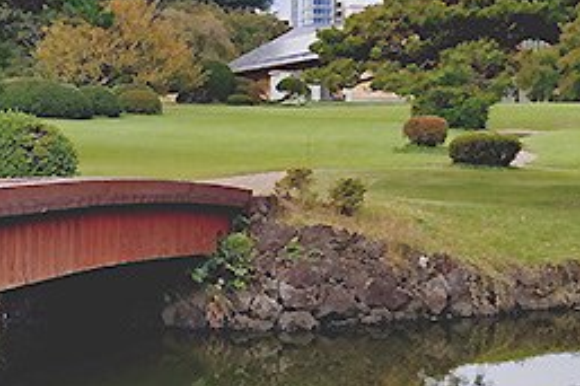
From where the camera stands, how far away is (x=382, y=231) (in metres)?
18.5

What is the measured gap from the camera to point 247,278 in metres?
17.7

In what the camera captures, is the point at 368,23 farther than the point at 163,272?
Yes

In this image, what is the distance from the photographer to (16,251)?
13.3m

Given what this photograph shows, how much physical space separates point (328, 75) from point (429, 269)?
19.6 ft

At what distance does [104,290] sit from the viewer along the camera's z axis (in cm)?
1829

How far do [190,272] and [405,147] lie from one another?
764 inches

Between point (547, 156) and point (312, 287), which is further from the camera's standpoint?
point (547, 156)

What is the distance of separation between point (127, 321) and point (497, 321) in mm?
5258

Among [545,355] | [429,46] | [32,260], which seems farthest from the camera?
[429,46]

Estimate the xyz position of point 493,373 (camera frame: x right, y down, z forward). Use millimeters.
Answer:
(2462, 2189, 15654)

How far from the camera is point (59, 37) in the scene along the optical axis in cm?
5129

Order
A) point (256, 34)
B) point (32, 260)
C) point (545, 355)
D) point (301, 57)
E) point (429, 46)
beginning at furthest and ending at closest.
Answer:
point (256, 34)
point (301, 57)
point (429, 46)
point (545, 355)
point (32, 260)

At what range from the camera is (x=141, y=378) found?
1519 cm

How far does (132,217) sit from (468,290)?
17.7ft

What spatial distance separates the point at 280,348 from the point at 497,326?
340cm

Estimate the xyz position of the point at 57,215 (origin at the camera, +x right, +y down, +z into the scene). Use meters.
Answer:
(-2.54, 0.25, 14.13)

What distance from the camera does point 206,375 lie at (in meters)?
15.4

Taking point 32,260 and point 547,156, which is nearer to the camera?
point 32,260

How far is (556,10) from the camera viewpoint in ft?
70.7

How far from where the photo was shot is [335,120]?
4698 cm

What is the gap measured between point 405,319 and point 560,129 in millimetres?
28592

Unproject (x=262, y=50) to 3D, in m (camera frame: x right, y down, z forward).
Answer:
(-1.39, -7.30, 66.82)
